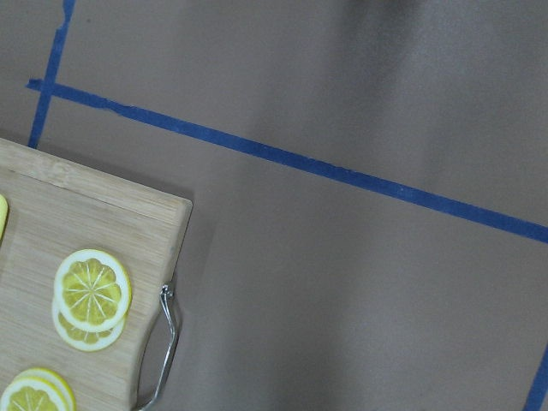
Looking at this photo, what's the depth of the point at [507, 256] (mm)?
252 mm.

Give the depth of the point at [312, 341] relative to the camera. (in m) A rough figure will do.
0.28 m.

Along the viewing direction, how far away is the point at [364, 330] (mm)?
270 mm.

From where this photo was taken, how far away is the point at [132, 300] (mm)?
277 mm.

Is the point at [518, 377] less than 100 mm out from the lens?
No.

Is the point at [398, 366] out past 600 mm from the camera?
No.

